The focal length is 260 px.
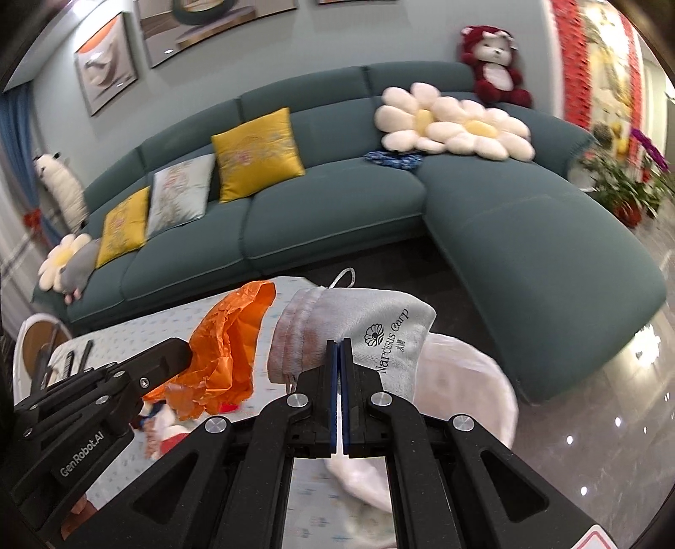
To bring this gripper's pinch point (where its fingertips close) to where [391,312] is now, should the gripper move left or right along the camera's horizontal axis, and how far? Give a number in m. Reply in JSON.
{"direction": "right", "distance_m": 0.028}

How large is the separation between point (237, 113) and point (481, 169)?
1249 mm

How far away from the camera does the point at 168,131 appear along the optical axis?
3.626 ft

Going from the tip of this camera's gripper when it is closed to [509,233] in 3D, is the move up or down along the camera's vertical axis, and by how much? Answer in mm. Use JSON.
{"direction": "up", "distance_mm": 170}

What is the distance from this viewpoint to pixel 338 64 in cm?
110.2

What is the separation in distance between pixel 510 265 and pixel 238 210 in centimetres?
103.8

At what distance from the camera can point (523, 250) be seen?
522 millimetres

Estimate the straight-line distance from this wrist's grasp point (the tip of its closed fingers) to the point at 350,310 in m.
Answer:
0.024

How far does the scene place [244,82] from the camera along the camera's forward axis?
42.77 inches

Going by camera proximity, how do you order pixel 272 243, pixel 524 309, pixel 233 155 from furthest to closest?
pixel 233 155 → pixel 272 243 → pixel 524 309

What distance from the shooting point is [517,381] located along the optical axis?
424 mm

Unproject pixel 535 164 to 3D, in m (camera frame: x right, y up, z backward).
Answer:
(0.870, 0.530, -0.830)

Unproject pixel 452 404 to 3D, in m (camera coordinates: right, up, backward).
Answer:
(0.200, -0.211, -0.395)

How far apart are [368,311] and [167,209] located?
4.305 ft

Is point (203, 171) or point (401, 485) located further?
point (203, 171)

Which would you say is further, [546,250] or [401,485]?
[546,250]

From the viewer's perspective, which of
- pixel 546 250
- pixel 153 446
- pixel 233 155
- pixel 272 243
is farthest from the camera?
pixel 233 155

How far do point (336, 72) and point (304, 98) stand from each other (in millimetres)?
233

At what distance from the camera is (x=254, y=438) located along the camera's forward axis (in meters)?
0.060

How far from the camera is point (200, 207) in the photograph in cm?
107.2

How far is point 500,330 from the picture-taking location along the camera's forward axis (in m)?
0.497

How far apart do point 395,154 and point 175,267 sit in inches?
42.46

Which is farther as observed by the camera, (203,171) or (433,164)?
(203,171)

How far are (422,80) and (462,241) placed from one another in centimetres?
111.3

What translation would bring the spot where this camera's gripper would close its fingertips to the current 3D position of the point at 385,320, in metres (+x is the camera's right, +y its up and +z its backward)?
(0.024, 0.017, -0.011)

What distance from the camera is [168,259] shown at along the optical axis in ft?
3.048

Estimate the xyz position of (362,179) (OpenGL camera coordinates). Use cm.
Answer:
(8.9, 40.5, -95.4)
